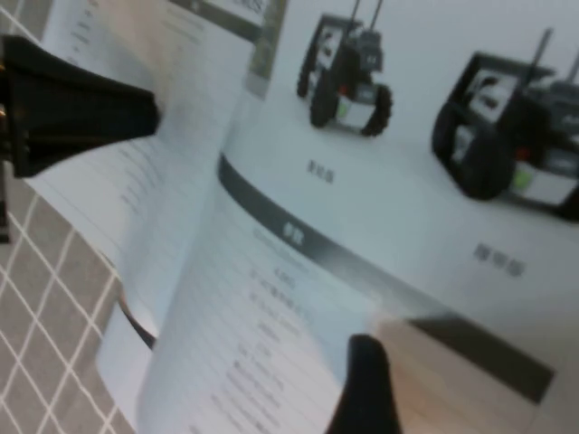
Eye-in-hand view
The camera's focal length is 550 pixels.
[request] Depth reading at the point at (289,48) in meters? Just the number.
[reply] 0.210
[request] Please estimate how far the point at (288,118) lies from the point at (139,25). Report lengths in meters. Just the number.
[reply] 0.133
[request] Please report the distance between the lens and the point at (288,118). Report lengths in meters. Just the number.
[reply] 0.211
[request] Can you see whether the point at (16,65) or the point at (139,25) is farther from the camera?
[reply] point at (139,25)
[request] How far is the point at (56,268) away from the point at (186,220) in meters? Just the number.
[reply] 0.144
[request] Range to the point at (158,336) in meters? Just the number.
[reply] 0.280
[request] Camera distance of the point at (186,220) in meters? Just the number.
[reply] 0.270
